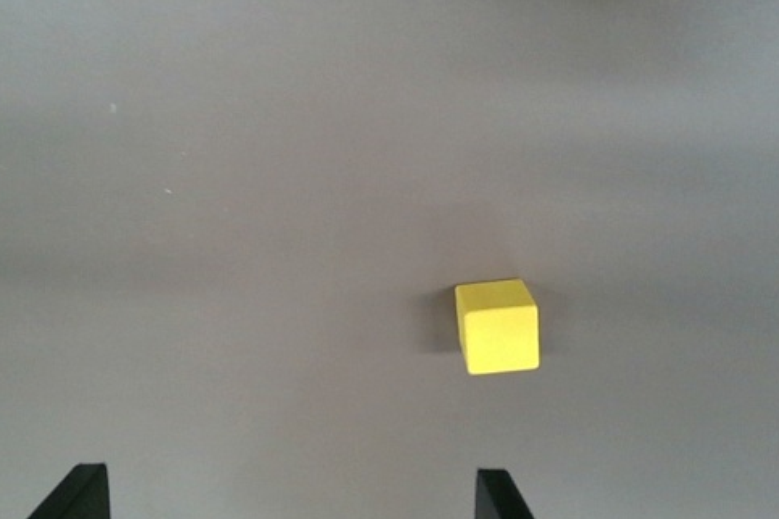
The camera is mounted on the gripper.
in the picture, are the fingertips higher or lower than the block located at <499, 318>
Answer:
lower
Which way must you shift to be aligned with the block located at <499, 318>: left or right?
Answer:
right
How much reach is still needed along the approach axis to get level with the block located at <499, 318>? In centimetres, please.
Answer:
25.8
